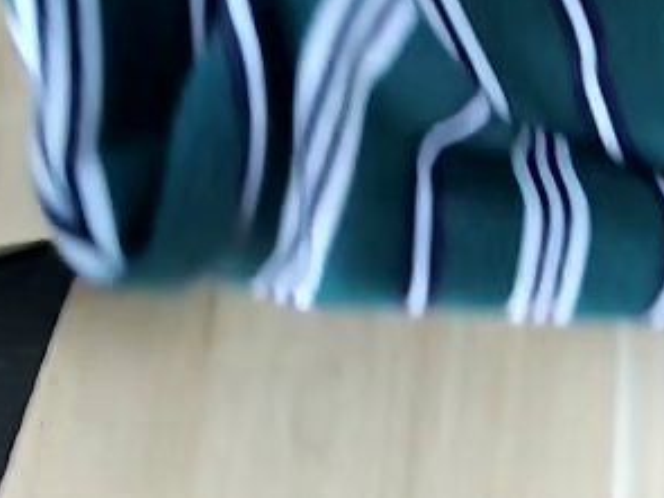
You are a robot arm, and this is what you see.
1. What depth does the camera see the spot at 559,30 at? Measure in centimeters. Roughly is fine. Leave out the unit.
10
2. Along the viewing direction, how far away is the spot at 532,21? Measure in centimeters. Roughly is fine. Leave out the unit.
10
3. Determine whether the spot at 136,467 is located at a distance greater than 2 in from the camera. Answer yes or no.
Yes.
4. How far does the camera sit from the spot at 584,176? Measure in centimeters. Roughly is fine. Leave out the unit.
10
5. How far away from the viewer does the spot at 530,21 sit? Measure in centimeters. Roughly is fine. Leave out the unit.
10
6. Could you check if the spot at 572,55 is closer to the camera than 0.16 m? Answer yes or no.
Yes.
